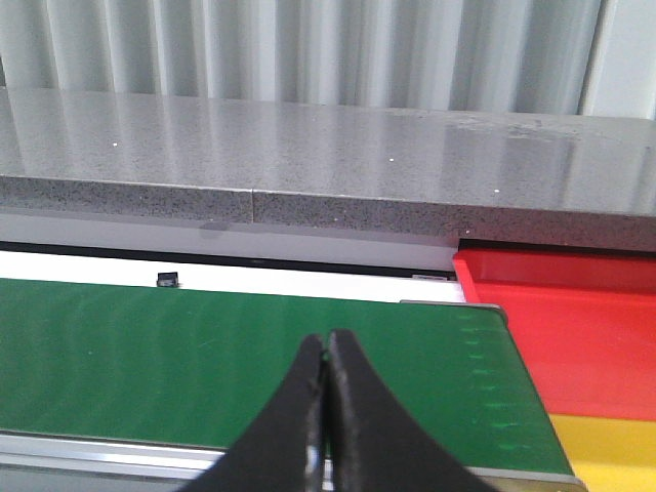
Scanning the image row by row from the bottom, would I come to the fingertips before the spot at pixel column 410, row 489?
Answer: No.
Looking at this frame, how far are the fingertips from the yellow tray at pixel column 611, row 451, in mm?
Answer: 306 mm.
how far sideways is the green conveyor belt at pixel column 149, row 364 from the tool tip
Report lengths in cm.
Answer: 11.1 cm to the left.
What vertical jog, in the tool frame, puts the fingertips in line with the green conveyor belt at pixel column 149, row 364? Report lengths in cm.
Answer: 11.3 cm down.
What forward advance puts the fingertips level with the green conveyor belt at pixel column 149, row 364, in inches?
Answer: 6.5 in.
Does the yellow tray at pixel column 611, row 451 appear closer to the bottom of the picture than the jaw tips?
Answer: Yes.
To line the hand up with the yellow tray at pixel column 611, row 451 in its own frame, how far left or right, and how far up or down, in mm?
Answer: 184 mm to the right, 179 mm down.
